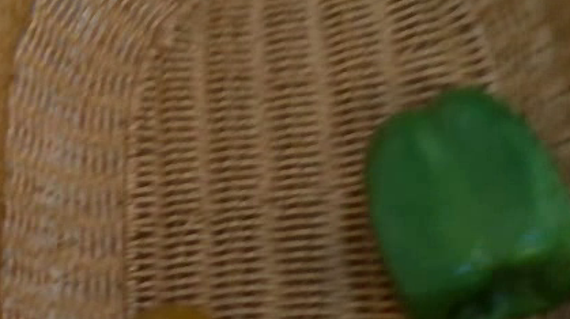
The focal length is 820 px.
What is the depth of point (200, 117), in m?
0.40
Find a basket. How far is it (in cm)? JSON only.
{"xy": [180, 84], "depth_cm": 40.4}
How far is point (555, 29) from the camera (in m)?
0.33
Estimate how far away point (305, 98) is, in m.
0.38
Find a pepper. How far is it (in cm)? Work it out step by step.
Location: (479, 228)
Edges: (427, 105), (515, 318)
Apparent size = sqrt((515 - 427)^2 + (318 - 105)^2) = 230 px
Real size: about 8.2 cm
Depth = focal length * real size / apparent size = 820 * 8.2 / 230 = 29.2 cm
